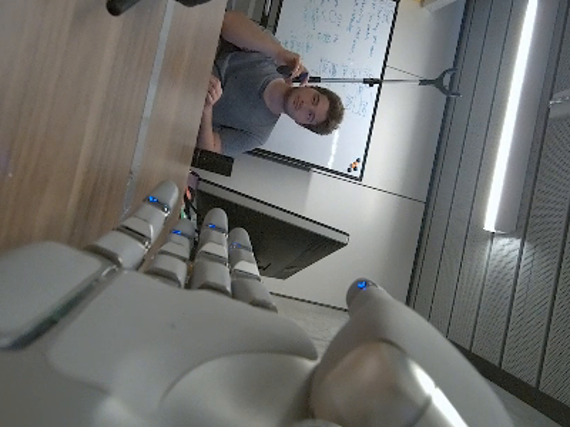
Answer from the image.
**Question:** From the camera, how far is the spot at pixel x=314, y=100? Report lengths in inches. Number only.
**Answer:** 54.6

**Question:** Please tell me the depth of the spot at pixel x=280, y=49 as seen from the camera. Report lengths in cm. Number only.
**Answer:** 122.0

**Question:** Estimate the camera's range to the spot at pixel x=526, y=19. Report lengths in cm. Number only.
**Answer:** 174.0

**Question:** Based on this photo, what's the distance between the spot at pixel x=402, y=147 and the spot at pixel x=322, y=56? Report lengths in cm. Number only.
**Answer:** 85.8

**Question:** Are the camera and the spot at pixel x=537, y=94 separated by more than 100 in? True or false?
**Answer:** false

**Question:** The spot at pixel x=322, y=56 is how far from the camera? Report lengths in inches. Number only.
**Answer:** 81.9

